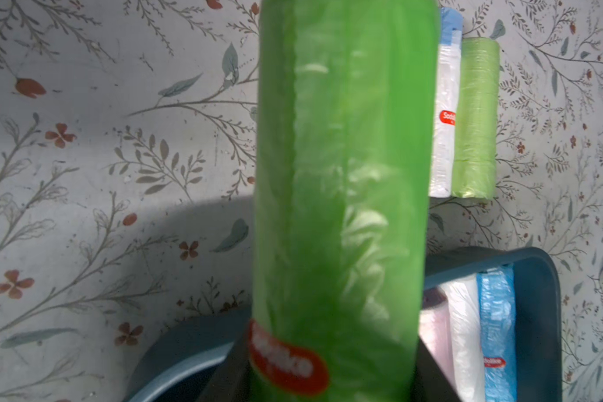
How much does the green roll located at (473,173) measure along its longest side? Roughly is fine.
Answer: It comes to about 13 centimeters.
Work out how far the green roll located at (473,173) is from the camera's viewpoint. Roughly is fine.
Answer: It's 25 centimeters away.
